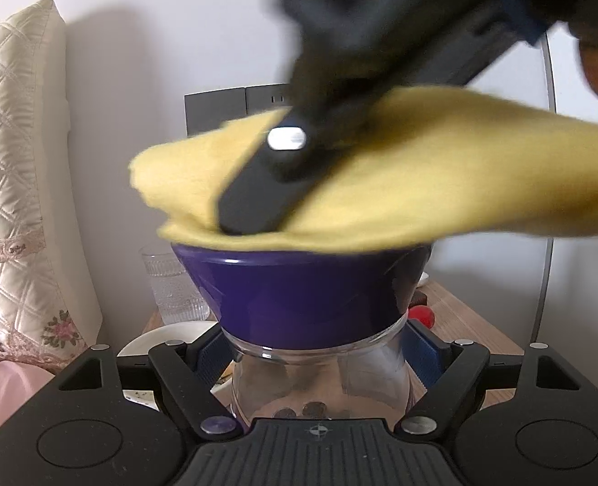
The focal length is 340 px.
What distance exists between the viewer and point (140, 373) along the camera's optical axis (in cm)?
8.8

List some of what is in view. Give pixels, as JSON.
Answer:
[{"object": "yellow cloth", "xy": [435, 176]}]

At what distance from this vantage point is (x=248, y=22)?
1.860ft

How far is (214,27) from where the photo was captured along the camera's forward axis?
1.862ft

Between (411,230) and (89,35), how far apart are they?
0.832 meters

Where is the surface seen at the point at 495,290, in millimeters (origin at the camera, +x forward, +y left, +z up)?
(737, -484, -119)

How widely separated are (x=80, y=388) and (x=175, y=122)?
2.101 ft

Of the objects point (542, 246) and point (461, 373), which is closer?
point (461, 373)

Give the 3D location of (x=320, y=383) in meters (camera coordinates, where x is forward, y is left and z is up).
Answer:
(0.099, -0.006, -0.043)

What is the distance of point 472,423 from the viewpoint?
56 mm

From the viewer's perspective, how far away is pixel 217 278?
0.285 ft

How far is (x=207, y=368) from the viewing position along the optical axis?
4.31 inches

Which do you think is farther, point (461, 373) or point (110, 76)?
point (110, 76)

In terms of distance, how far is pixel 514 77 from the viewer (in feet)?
1.949

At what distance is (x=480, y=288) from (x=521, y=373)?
30.15 inches

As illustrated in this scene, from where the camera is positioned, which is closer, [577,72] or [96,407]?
[96,407]

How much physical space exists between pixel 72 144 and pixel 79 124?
0.161 feet

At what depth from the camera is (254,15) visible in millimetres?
564
